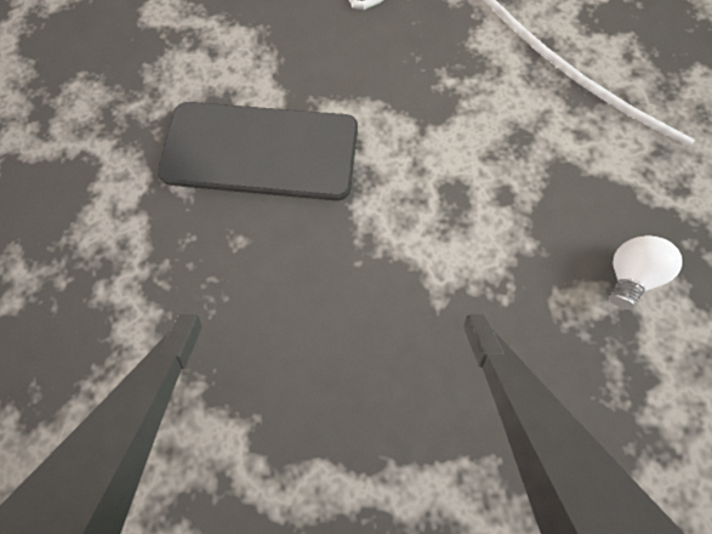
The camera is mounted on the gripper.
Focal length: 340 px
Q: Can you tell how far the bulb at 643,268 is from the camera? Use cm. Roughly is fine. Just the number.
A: 21
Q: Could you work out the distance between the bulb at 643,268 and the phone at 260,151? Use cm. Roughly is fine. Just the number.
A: 26
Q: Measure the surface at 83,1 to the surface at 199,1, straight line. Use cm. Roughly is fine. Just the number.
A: 10
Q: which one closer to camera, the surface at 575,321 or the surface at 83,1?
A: surface at 575,321
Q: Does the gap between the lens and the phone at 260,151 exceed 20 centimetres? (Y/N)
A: Y.
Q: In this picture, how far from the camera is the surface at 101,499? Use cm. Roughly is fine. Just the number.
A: 8
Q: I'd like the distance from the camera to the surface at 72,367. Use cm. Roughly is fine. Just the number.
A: 22
